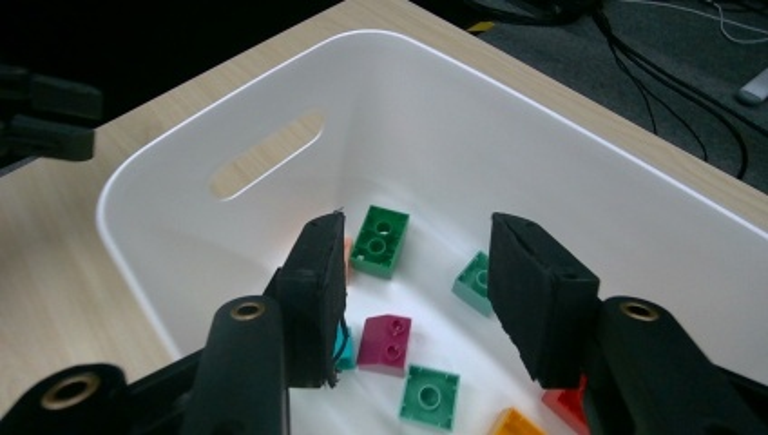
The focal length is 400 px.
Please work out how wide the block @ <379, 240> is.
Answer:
approximately 3.3 centimetres
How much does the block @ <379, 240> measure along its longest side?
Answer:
approximately 5.0 centimetres
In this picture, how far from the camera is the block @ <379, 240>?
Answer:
approximately 28.7 centimetres
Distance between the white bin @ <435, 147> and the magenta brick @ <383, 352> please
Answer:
approximately 13.5 centimetres
